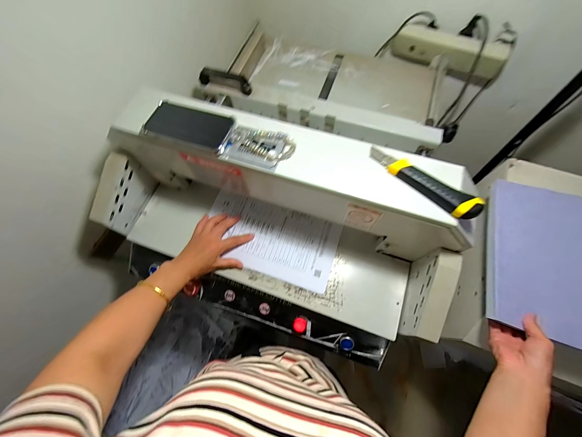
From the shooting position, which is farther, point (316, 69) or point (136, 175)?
point (316, 69)

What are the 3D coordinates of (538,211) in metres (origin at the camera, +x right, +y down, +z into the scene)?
(0.497, -0.015, 0.515)

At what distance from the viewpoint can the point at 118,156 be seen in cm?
50.7

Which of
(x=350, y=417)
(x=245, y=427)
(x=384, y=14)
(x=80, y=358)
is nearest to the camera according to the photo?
(x=245, y=427)

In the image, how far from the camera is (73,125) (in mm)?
394

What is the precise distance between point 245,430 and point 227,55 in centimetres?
81.9

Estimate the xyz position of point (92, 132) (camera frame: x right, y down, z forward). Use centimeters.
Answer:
(-35.0, -15.2, 45.2)

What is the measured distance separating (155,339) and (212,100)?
3.012 ft

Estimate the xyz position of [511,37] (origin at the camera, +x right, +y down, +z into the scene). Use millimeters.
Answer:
(568, -466, 662)

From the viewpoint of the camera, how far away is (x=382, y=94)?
0.710m

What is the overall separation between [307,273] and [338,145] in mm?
260

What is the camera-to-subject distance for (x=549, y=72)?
27.66 inches

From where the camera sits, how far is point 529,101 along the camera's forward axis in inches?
30.21

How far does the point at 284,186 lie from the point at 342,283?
24.9 centimetres

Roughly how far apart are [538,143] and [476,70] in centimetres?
41.9

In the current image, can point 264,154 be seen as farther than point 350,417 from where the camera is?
Yes

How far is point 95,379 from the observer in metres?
0.300

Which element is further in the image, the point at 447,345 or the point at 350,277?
the point at 447,345

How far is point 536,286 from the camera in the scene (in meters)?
0.464

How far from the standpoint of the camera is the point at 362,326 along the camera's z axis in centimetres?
49.6

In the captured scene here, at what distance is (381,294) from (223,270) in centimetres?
32.8

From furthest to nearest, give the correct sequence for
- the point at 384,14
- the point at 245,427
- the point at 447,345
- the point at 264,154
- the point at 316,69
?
1. the point at 447,345
2. the point at 384,14
3. the point at 316,69
4. the point at 264,154
5. the point at 245,427

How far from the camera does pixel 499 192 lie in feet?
1.747
